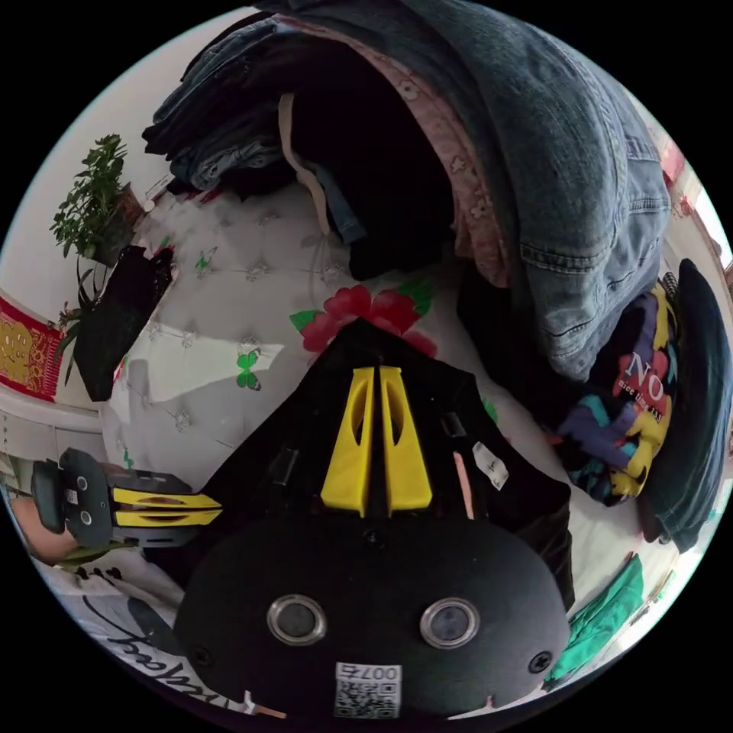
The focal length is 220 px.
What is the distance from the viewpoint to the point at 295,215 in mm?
283

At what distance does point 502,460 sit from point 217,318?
0.387 m

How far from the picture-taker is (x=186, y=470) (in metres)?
0.215

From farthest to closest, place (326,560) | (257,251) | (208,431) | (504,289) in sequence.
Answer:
(257,251) → (208,431) → (504,289) → (326,560)

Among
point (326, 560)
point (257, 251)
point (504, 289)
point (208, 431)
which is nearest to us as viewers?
point (326, 560)

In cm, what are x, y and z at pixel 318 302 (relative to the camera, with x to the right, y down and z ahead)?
(-5.4, -8.3, 24.0)

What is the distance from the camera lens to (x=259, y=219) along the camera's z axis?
295 mm

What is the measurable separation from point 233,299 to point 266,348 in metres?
0.105

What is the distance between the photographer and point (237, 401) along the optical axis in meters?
0.225

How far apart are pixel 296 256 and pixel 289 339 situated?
4.93 inches

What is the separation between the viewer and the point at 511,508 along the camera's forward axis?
0.526ft

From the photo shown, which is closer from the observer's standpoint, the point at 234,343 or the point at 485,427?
the point at 485,427

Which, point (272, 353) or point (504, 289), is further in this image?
point (272, 353)

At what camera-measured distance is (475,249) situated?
0.447 ft

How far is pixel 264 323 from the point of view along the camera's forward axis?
0.243 meters

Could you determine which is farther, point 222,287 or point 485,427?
point 222,287

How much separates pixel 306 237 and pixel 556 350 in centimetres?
32.1

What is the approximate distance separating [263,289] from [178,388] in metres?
0.188

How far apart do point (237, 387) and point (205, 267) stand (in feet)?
0.803

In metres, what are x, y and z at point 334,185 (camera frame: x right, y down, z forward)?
(-0.031, -0.198, 0.175)

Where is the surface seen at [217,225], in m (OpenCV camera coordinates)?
(-0.302, -0.302, 0.315)

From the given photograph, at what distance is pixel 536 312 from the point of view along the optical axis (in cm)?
11.5

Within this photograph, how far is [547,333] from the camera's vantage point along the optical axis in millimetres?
115
